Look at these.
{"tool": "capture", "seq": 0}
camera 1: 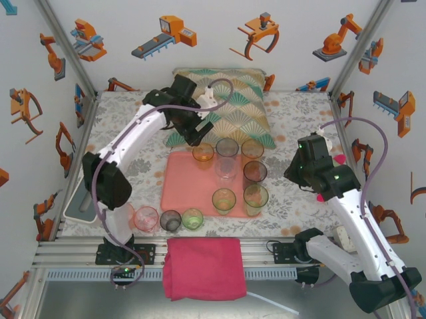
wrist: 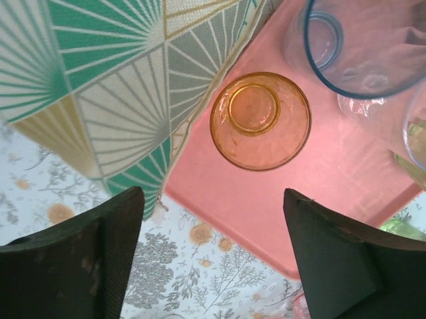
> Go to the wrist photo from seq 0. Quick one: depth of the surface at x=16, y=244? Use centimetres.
roughly 6.6 cm
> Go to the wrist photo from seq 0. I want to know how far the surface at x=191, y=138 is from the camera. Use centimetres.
roughly 31.8 cm
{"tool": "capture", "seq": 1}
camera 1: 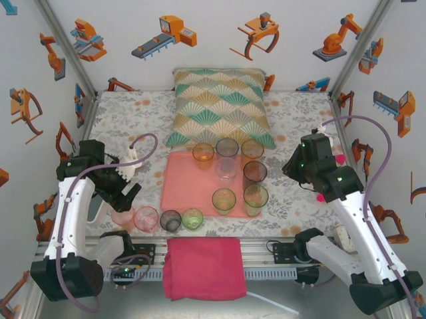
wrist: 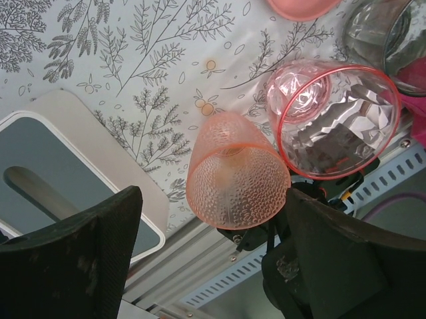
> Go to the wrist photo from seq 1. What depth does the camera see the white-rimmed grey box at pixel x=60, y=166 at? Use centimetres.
roughly 21.8 cm
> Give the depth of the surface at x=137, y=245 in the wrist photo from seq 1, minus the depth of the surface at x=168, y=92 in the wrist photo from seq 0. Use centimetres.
7.3 cm
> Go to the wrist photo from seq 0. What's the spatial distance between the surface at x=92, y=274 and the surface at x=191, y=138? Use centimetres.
roughly 24.1 cm
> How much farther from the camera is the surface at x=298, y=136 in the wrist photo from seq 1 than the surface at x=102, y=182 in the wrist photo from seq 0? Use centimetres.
4.7 cm
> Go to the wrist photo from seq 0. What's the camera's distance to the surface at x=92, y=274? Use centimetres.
roughly 8.7 cm
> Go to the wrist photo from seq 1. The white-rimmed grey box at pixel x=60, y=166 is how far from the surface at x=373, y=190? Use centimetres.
roughly 34.7 cm
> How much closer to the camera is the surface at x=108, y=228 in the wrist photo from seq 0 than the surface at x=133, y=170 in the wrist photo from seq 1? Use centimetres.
17.5 cm
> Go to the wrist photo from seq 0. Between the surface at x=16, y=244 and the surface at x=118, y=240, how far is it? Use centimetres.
roughly 4.6 cm
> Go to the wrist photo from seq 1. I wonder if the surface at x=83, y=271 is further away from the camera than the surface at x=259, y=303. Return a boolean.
false
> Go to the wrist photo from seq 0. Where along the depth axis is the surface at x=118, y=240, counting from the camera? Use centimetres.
roughly 11.0 cm
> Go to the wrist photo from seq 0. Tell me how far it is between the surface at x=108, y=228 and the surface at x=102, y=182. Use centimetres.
roughly 14.0 cm
